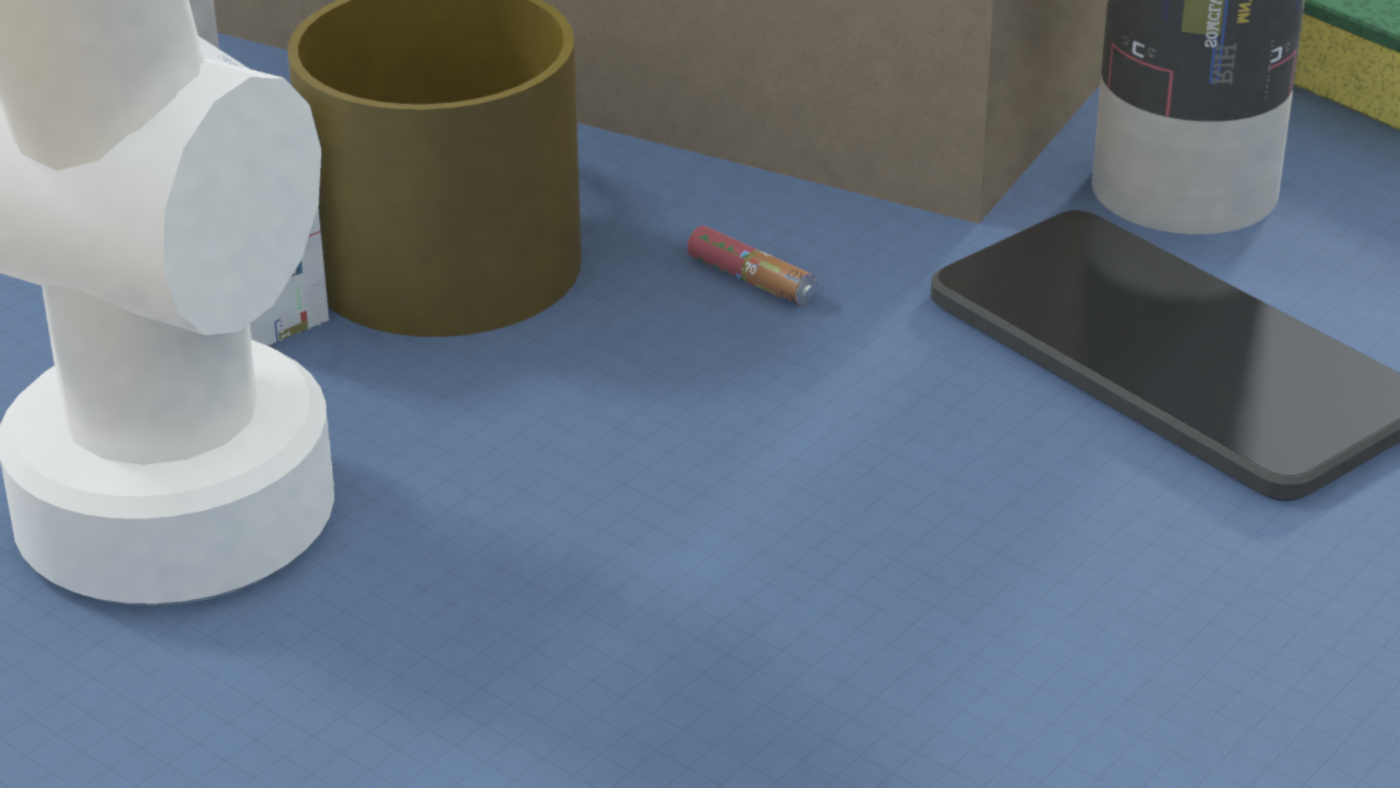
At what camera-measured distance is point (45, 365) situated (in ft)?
2.593

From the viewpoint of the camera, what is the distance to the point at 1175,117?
0.829 m

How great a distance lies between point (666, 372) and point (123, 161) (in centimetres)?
20.4

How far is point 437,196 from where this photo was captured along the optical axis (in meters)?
0.775

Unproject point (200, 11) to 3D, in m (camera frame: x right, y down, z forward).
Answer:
(-0.162, -0.124, 0.876)

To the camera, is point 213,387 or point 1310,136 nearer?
point 213,387

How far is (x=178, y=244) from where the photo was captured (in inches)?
24.99

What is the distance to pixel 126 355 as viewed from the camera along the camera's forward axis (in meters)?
0.669

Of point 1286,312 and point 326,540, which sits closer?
point 326,540

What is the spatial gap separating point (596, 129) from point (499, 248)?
0.425ft

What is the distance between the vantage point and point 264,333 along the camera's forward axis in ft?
2.606

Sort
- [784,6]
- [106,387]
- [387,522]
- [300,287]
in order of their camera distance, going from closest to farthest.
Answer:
[106,387], [387,522], [300,287], [784,6]

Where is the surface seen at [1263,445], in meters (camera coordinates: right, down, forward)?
(0.155, 0.014, 0.739)

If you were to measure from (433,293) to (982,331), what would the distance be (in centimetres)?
16.3

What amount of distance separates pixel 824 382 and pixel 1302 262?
0.165 m

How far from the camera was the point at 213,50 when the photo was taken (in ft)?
2.615

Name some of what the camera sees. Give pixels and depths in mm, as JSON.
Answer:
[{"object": "phone", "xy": [1179, 352], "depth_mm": 778}, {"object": "mug", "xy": [443, 174], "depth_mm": 772}]

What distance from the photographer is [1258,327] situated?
78.9cm
